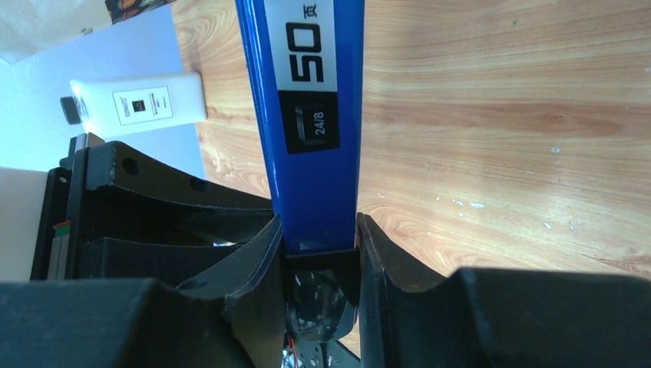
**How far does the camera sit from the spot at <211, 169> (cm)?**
58.0

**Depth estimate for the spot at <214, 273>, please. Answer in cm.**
8.0

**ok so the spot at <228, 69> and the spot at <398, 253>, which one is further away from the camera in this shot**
spot at <228, 69>

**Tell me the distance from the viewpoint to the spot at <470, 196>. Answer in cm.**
20.1

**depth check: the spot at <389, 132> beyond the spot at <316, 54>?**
yes

